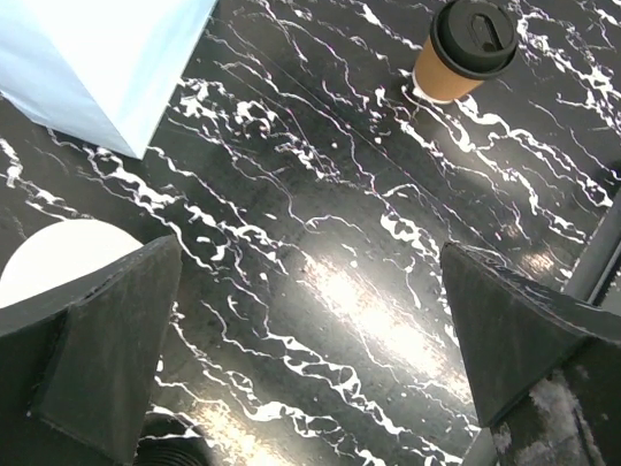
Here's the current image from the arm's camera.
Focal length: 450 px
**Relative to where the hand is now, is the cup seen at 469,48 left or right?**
Right.

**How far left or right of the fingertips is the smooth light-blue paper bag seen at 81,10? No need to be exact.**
Left by 0.13 meters.

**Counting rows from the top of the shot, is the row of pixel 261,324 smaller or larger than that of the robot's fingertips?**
Larger.

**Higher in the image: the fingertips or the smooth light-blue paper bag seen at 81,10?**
The smooth light-blue paper bag seen at 81,10.

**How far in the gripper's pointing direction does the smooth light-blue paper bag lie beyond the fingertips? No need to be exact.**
0.16 meters.

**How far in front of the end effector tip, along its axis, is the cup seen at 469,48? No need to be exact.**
0.29 meters.

